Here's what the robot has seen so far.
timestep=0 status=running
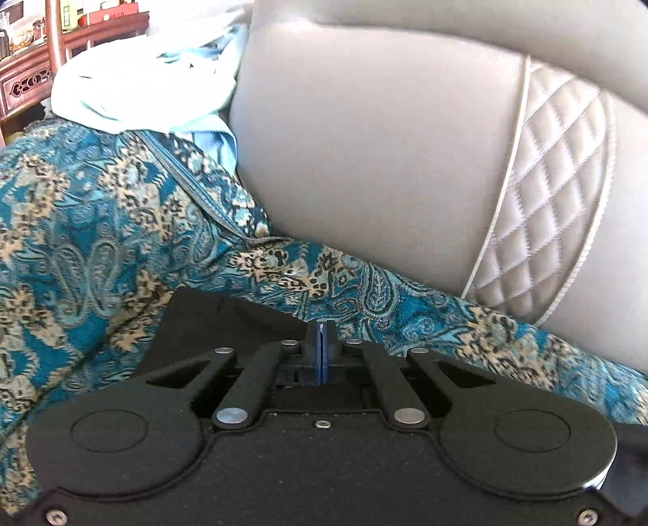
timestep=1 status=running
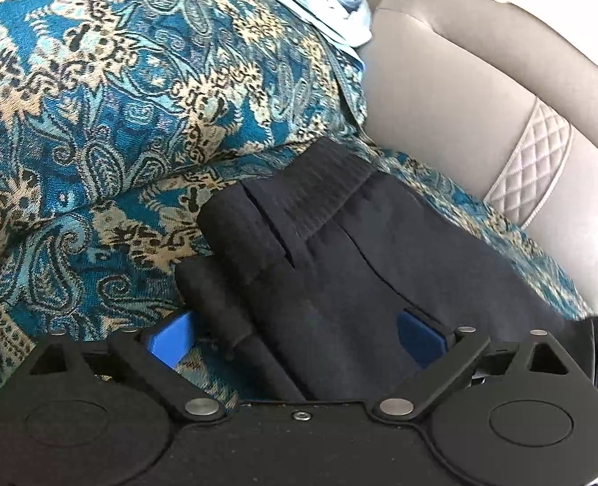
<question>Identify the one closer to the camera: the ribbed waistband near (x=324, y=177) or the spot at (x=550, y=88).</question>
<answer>ribbed waistband near (x=324, y=177)</answer>
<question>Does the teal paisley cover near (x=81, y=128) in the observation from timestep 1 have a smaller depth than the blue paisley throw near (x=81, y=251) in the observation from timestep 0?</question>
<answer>yes</answer>
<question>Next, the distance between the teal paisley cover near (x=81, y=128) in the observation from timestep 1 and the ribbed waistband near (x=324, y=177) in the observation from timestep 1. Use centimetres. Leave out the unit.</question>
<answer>15.4</answer>
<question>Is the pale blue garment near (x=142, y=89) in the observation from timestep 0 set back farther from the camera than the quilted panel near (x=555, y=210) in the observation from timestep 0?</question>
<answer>yes</answer>
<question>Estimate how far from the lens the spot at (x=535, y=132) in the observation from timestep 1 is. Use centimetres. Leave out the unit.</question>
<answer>40.4</answer>
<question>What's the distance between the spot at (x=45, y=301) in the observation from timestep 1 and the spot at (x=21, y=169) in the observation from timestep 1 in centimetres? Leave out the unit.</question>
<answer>7.0</answer>
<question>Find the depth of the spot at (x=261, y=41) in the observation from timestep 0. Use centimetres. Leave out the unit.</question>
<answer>28.8</answer>
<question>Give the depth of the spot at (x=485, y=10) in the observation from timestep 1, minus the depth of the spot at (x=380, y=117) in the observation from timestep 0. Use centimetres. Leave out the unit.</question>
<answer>17.5</answer>
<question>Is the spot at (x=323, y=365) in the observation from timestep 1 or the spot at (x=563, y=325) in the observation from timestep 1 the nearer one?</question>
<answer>spot at (x=323, y=365) in the observation from timestep 1</answer>
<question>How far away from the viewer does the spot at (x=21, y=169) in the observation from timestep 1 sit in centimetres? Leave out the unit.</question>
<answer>12.5</answer>
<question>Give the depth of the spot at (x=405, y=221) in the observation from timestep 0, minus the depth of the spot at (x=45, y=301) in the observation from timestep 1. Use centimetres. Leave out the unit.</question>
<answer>11.8</answer>
